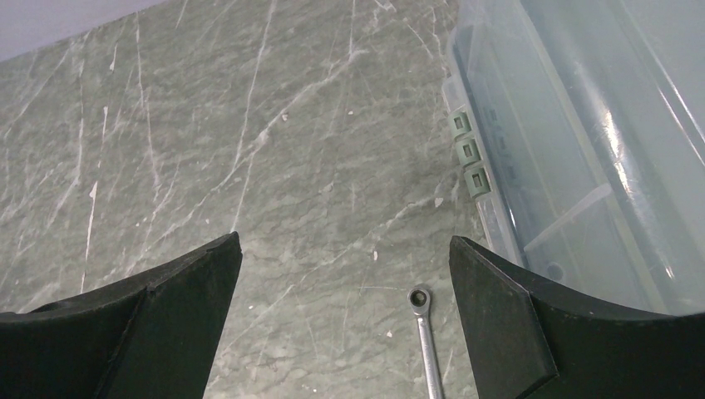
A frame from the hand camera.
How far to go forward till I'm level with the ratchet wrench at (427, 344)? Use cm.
1.5

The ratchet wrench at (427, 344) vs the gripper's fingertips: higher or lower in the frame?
lower

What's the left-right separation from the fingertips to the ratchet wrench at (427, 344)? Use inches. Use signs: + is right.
2.4

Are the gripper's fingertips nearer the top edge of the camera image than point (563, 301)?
yes

